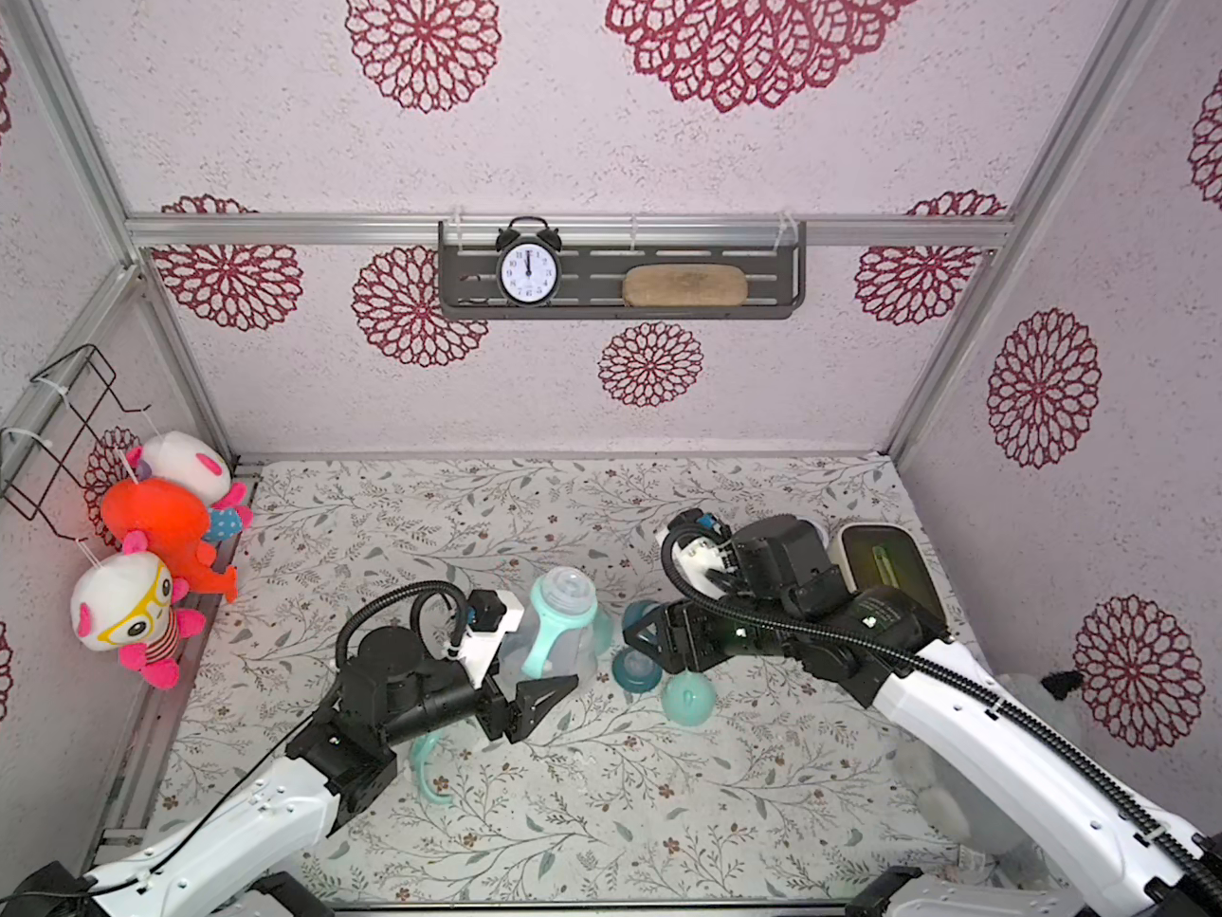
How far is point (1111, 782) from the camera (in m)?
0.434
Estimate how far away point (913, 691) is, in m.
0.488
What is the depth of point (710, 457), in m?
1.249
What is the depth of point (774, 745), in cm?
91.3
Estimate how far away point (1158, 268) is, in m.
0.767
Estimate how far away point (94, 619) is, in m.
0.810
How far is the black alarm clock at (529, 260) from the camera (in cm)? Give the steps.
True span ~ 12.6 cm
Opposite edges: (529, 213), (529, 306)
Span in pixels = 306 - 213 = 93 px
Focal length ~ 710 px
Distance = focal length * true span / span in pixels = 710 * 12.6 / 93 = 96.2 cm
